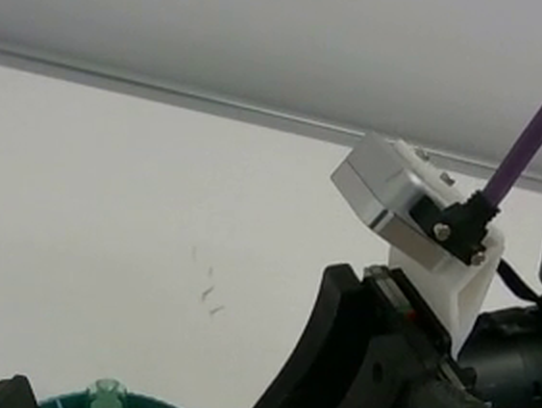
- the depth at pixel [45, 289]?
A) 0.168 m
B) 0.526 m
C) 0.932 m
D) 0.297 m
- B
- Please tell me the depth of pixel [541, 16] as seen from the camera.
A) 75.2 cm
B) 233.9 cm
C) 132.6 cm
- A
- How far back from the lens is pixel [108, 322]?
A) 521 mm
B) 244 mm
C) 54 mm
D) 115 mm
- A
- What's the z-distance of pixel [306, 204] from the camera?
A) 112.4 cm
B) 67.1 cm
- B
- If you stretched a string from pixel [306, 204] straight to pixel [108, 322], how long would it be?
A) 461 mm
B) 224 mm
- B
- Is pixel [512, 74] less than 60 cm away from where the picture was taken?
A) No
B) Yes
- A
